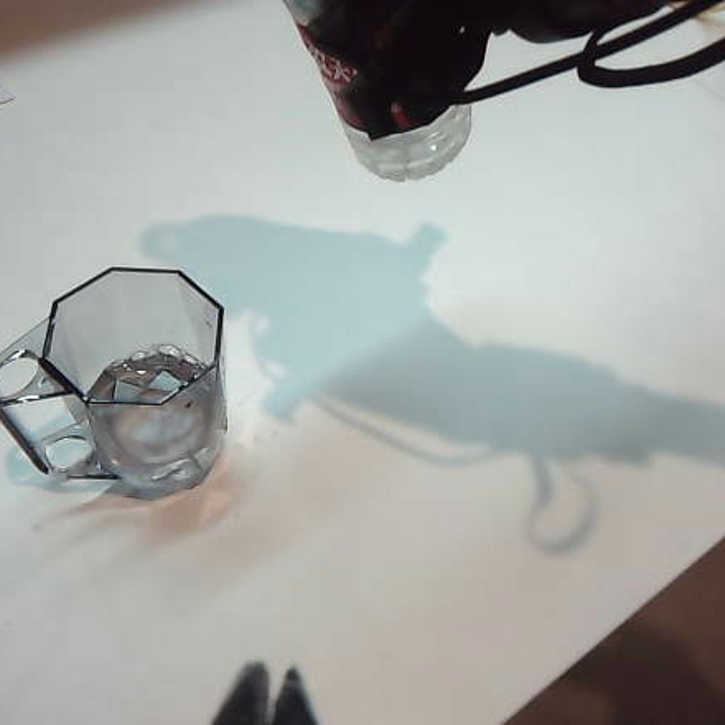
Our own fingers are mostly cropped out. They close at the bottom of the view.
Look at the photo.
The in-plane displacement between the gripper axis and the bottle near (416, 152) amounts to 39 millimeters right and 8 millimeters up.
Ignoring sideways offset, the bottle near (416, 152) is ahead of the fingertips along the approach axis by 308 millimeters.
